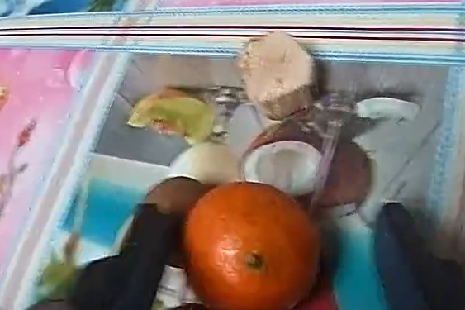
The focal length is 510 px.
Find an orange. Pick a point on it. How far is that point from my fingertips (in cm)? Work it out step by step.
Where the fingertips would meet: pixel (274, 223), depth ≈ 12.9 cm
Orange: pixel (250, 241), depth ≈ 10.4 cm
Forward = object depth − fingertip depth = 10.4 − 12.9 = -2.5 cm
Right of the fingertips ≈ -0.5 cm
Down from the fingertips ≈ -0.3 cm
Distance = √(forward² + right² + down²) = √((-2.5)² + (-0.5)² + (-0.3)²) = 2.6 cm
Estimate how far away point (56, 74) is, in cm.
21.6
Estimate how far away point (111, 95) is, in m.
0.193
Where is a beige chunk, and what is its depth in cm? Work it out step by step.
Position in the image: (277, 73)
Edge pixels: (262, 36), (295, 113)
Span in pixels = √((295 − 262)² + (113 − 36)²) = 84 px
Physical span ≈ 2.6 cm
Distance = focal length × physical span ÷ span in pixels = 510 × 2.6 ÷ 84 = 15.8 cm
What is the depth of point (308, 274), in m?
0.109
